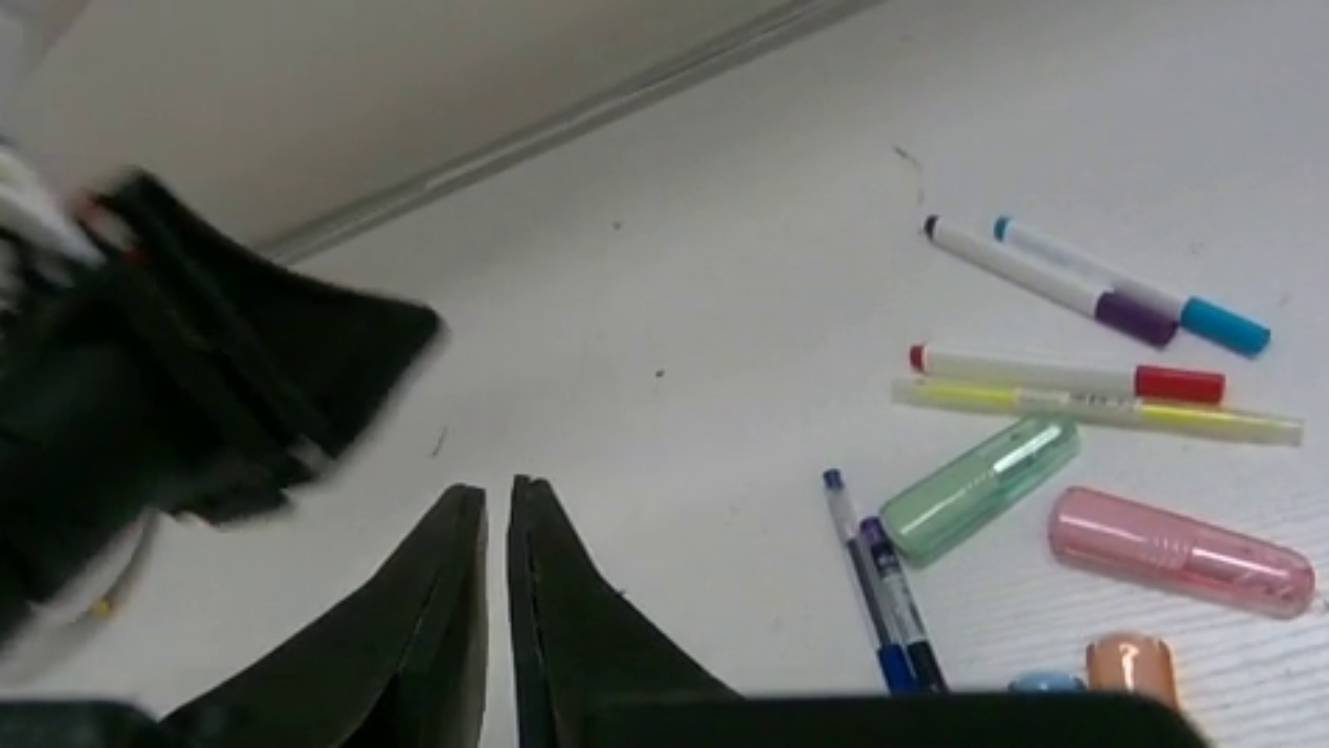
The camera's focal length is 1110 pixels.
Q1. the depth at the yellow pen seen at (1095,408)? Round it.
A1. Maybe 44 centimetres.

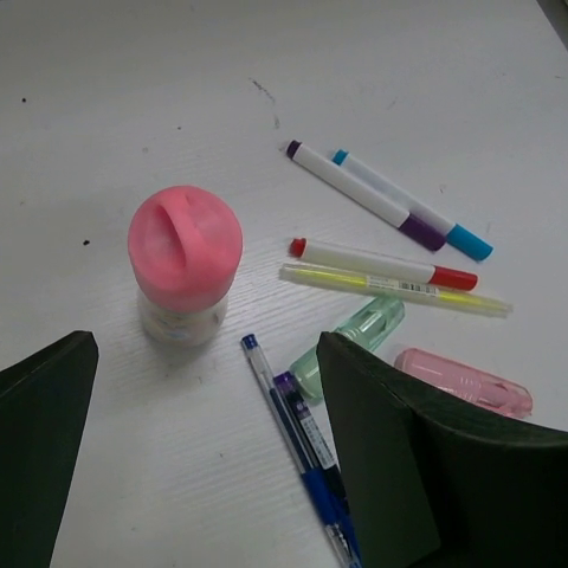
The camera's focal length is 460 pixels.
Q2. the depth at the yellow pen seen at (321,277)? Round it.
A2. Maybe 29 centimetres.

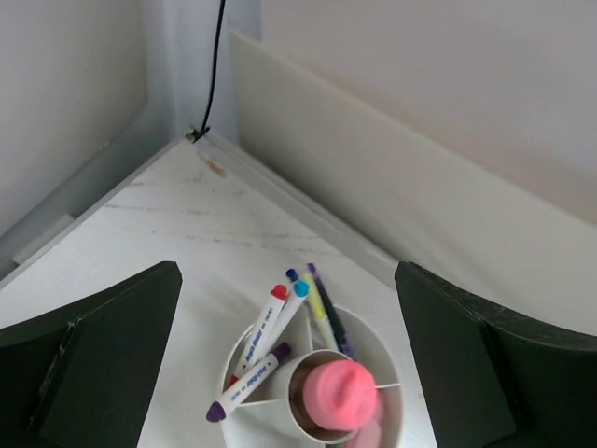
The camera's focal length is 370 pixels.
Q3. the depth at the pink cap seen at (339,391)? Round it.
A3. Maybe 22 centimetres.

